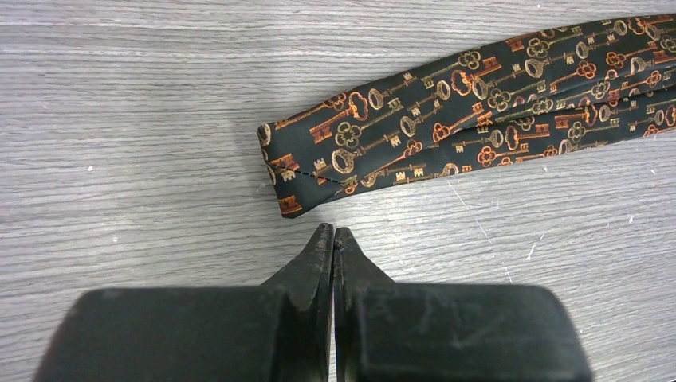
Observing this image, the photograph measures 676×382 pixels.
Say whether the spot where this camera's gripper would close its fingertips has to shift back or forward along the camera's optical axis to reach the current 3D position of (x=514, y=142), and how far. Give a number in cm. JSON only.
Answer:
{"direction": "forward", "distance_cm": 2.7}

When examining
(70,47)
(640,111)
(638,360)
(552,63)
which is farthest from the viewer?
(638,360)

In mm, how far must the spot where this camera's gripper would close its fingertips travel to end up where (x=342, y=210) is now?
18

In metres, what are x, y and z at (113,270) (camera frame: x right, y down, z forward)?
(-0.093, 0.032, 0.142)

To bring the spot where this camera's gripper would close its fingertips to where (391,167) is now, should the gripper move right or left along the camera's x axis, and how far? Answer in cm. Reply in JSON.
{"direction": "right", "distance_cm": 2.7}

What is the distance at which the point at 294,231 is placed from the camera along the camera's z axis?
0.160 metres

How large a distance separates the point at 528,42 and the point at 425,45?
0.055 metres

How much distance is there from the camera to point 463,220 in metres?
0.183

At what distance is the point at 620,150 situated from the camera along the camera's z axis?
8.09 inches

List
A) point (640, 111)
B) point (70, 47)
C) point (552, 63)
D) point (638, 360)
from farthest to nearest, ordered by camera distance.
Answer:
point (638, 360) > point (640, 111) > point (552, 63) > point (70, 47)

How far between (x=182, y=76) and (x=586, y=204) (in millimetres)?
228

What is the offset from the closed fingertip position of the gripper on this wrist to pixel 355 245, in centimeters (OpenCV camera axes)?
(0.9, 0.0, -3.0)

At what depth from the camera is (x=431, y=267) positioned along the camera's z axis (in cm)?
18.2

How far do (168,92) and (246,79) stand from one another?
31mm

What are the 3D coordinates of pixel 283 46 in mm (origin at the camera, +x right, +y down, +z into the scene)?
(-23, -63, 147)

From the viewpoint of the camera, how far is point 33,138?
5.03 inches

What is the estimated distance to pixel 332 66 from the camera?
15.3 cm

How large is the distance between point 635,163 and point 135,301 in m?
0.272

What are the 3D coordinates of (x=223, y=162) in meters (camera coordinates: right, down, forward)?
(-0.049, -0.013, 0.147)

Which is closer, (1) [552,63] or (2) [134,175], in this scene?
(2) [134,175]

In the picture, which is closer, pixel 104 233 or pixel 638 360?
pixel 104 233

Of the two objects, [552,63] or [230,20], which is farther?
[552,63]

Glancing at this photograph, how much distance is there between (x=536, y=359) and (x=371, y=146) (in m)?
0.114

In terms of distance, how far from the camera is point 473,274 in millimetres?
190

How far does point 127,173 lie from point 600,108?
24.1cm

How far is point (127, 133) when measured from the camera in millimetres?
136

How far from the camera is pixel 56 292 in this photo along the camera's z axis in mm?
137
